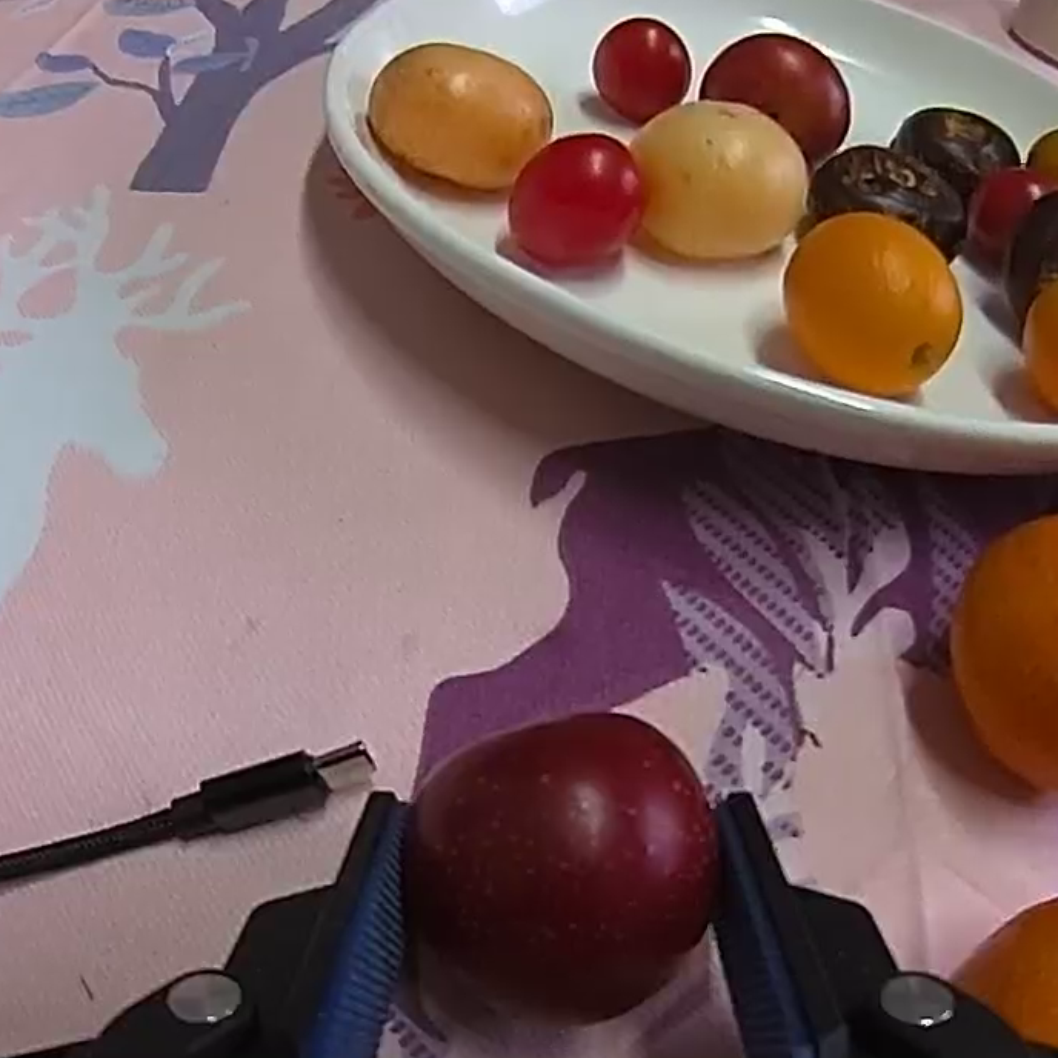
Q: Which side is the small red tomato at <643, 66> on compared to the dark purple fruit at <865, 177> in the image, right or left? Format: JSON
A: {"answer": "left"}
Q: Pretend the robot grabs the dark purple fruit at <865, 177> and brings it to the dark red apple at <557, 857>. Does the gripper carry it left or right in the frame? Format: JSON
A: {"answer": "left"}
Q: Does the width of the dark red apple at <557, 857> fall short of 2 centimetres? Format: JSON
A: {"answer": false}
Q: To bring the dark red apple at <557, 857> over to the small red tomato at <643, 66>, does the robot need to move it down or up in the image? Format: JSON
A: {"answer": "up"}
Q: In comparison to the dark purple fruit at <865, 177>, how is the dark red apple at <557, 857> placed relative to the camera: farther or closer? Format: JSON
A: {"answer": "closer"}
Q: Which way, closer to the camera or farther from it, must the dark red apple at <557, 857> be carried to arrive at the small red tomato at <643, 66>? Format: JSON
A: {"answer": "farther"}
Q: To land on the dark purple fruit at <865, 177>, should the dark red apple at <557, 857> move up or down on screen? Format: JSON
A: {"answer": "up"}
